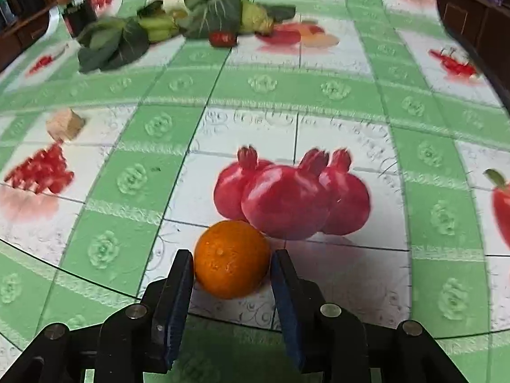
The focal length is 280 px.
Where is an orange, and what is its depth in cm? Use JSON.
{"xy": [231, 251], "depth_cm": 10.5}
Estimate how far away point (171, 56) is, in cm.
26.0
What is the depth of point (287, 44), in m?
0.25
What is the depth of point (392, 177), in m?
0.15
